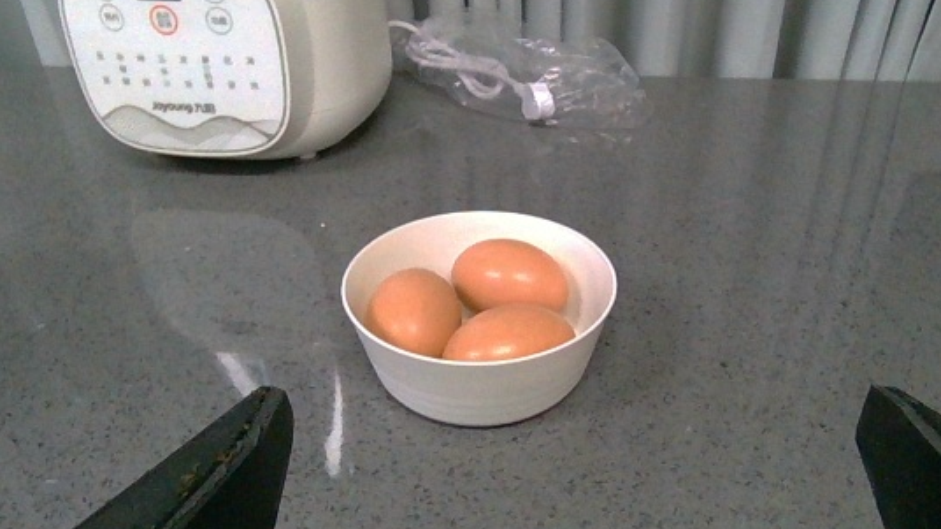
Question: Could you work out how far sideways the hand needs to shift to line up with the top egg at x=501, y=271 in inches?
Answer: Left by 0.4 inches.

Question: How should I move, left or right, to get my gripper in line with the white bowl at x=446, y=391?
Answer: Left.

Question: In the direction the fingers point, how far is the top egg at x=501, y=271 ahead of the jaws in inches?
Answer: About 7.9 inches.

Question: How much does the wrist need to advance for the fingertips to be even with the white bowl in inches?
Answer: About 5.1 inches.

